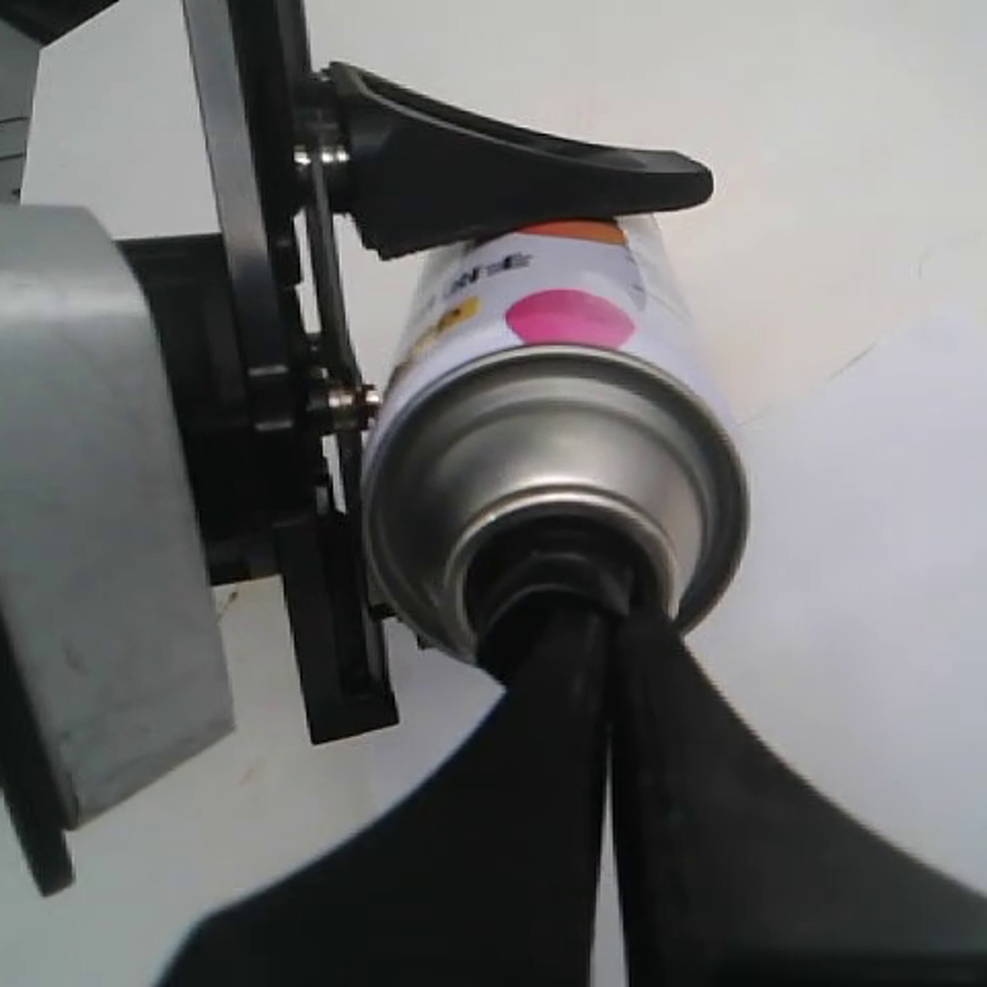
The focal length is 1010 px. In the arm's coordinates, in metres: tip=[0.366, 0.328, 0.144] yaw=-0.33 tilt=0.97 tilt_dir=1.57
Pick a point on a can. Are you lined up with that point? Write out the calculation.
Can: pixel (558, 441)
Going straight down, the gripper lands at: (858, 906)
Gap right in the image ≈ -0.004 m
Gap up in the image ≈ 0.039 m
Image right, in the arm's axes = (cos(yaw), sin(yaw)) = (cos(-0.33), sin(-0.33)) = (0.946, -0.324)
Image up, in the arm's axes = (-sin(yaw), cos(yaw)) = (0.324, 0.946)
Move = gap right × image right + gap up × image up = -0.004 × (0.946, -0.324) + 0.039 × (0.324, 0.946) = (0.009, 0.038) m
New position = tip + move = (0.366, 0.328) + (0.009, 0.038) = (0.375, 0.366) m
Distance to move = √(0.009² + 0.038²) = 0.039 m
Lined up (within 0.02 m)? 0.039 ≥ 0.02, so no
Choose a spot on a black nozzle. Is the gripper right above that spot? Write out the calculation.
Black nozzle: pixel (531, 552)
Going straight down, the gripper lands at: (858, 906)
Gap right in the image ≈ -0.007 m
Gap up in the image ≈ 0.022 m
Image right, in the arm's axes = (cos(yaw), sin(yaw)) = (cos(-0.33), sin(-0.33)) = (0.946, -0.324)
Image up, in the arm's axes = (-sin(yaw), cos(yaw)) = (0.324, 0.946)
Move = gap right × image right + gap up × image up = -0.007 × (0.946, -0.324) + 0.022 × (0.324, 0.946) = (0.001, 0.023) m
New position = tip + move = (0.366, 0.328) + (0.001, 0.023) = (0.367, 0.351) m
Distance to move = √(0.001² + 0.023²) = 0.023 m
Lined up (within 0.02 m)? 0.023 ≥ 0.02, so no
